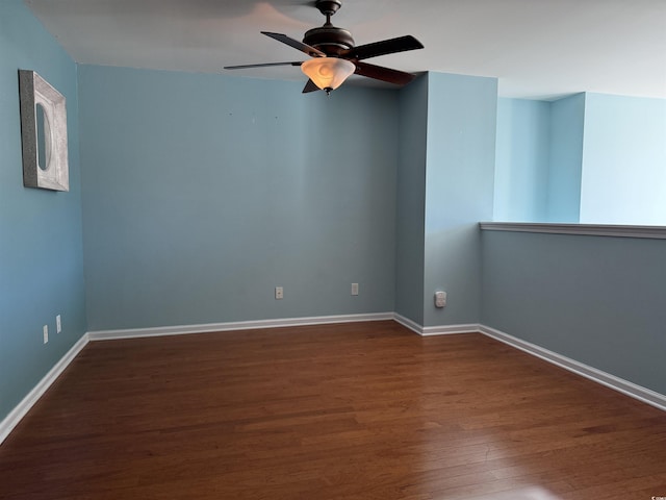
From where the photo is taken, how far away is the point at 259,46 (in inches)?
121

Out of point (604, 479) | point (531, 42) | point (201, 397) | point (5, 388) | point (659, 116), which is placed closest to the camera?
point (604, 479)

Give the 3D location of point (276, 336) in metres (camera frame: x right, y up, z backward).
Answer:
(-0.50, -0.77, -3.71)

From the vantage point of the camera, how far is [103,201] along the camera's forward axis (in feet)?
11.7

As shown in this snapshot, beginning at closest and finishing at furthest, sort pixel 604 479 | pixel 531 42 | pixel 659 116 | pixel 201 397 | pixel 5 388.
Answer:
1. pixel 604 479
2. pixel 5 388
3. pixel 201 397
4. pixel 531 42
5. pixel 659 116

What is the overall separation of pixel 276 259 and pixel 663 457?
9.97ft

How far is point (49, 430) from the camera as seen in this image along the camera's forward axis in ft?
6.88

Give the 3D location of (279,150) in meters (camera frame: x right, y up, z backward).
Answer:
(-0.50, 0.93, -3.91)

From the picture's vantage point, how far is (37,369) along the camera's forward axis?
2506 mm

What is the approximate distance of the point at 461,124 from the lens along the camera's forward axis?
12.3 feet

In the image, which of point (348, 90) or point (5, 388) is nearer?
point (5, 388)

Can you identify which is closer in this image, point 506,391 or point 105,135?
point 506,391

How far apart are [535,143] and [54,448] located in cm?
486

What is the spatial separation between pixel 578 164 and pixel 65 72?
476 cm

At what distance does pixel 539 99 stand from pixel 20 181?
4706 mm

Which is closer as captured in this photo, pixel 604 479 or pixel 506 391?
pixel 604 479

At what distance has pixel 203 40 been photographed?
2959 mm

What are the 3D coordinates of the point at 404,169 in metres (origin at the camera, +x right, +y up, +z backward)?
(0.70, 0.79, -4.08)

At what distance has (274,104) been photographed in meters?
3.86

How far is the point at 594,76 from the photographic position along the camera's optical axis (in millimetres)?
3744

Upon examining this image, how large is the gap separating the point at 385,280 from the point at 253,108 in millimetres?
2096

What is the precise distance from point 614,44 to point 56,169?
401cm

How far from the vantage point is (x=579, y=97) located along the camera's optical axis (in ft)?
14.1
